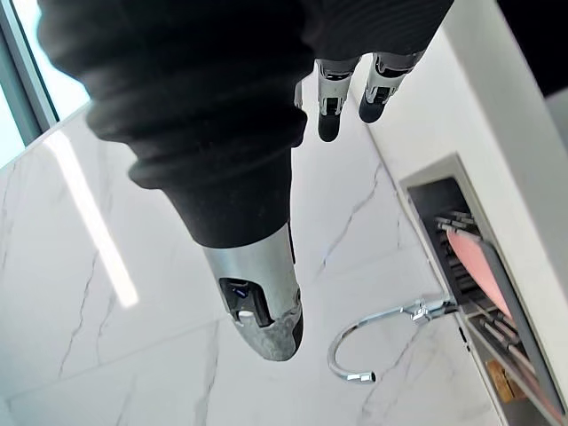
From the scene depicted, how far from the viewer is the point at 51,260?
916 millimetres

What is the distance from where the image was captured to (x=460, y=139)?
0.23 m

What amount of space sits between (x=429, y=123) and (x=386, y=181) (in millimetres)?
444

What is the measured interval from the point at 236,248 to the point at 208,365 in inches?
35.24

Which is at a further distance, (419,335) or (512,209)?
(419,335)

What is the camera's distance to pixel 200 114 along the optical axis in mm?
45

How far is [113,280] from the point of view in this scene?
2.863 feet

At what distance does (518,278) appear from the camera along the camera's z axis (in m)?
0.23

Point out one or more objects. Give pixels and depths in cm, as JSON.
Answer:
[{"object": "faucet", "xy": [430, 309], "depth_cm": 57.5}]

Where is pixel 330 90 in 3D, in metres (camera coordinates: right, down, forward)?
(0.031, -0.078, 0.160)

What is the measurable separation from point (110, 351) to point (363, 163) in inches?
39.50

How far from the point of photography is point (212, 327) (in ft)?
2.67

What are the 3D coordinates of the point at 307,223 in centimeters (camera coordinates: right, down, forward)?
(8.2, 0.1, 75.6)

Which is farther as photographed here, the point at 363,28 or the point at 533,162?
the point at 533,162

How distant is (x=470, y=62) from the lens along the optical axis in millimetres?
193

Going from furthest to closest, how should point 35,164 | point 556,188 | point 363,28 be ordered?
point 35,164, point 556,188, point 363,28

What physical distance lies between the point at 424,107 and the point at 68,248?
1077 millimetres

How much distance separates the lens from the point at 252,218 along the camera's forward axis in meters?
0.06
